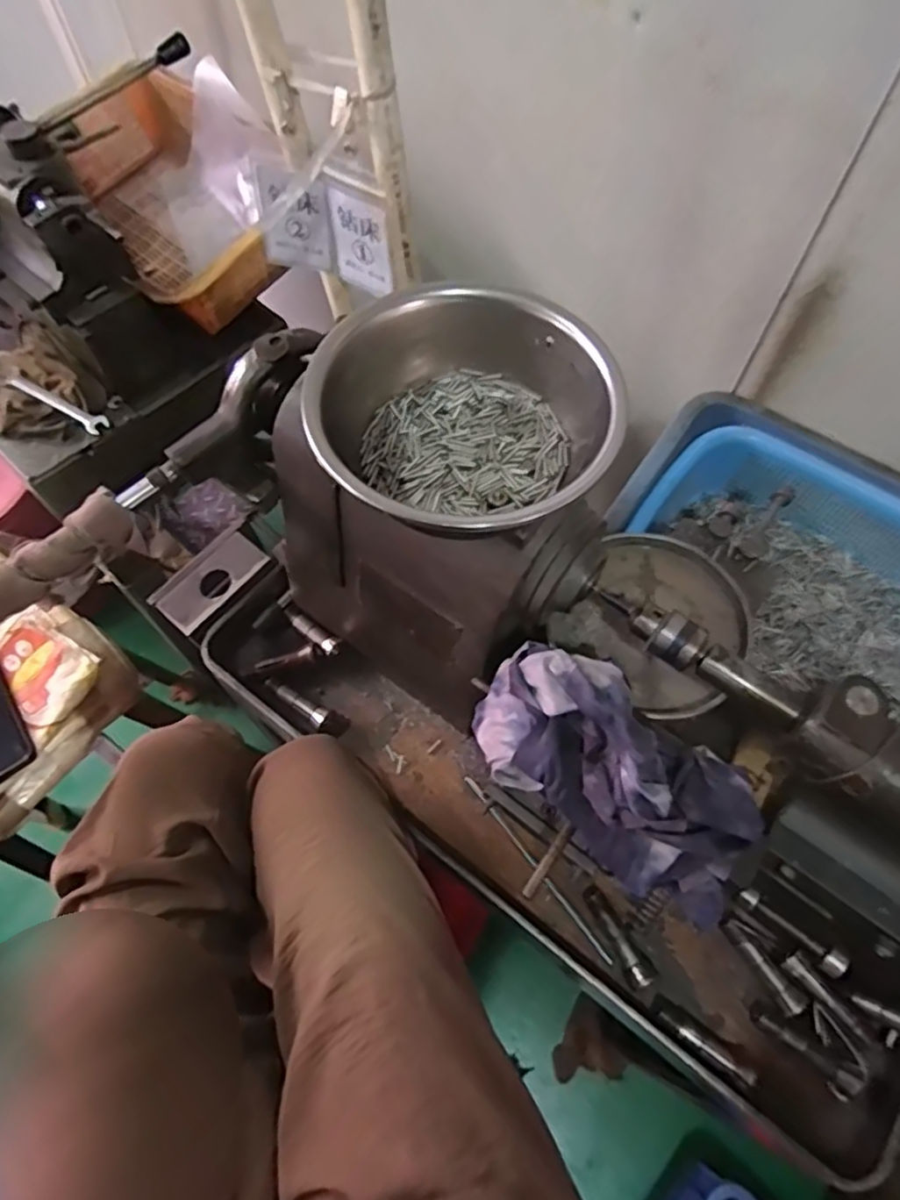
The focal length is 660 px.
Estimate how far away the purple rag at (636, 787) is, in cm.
39.4
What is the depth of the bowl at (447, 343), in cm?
39.8
